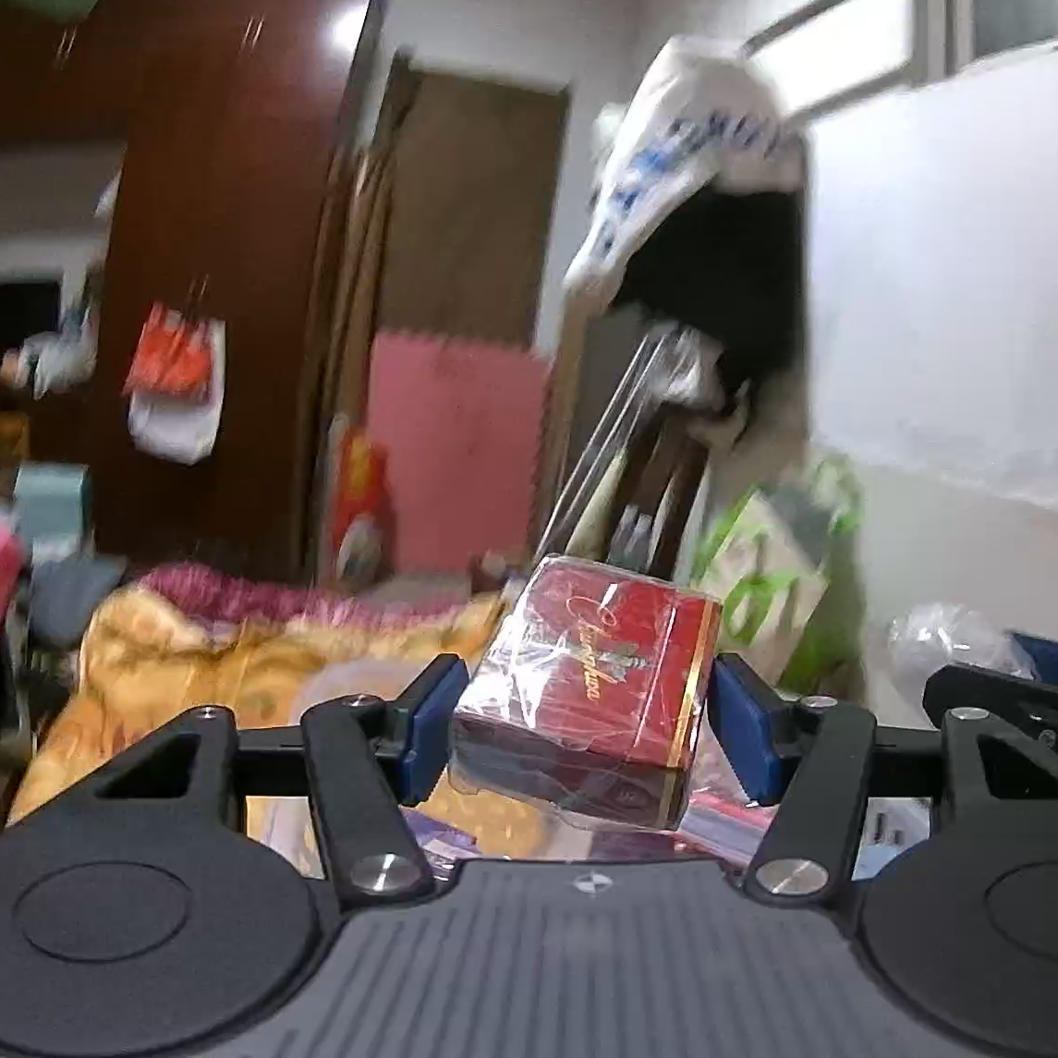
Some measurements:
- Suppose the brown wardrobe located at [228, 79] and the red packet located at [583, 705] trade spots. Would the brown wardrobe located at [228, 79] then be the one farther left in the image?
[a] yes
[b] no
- b
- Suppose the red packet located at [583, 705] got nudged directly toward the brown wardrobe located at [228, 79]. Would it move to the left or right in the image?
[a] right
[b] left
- b
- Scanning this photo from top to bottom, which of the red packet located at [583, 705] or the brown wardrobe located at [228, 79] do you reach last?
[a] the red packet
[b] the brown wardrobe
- a
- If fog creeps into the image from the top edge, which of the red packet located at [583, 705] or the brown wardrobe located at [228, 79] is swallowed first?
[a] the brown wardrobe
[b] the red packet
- a
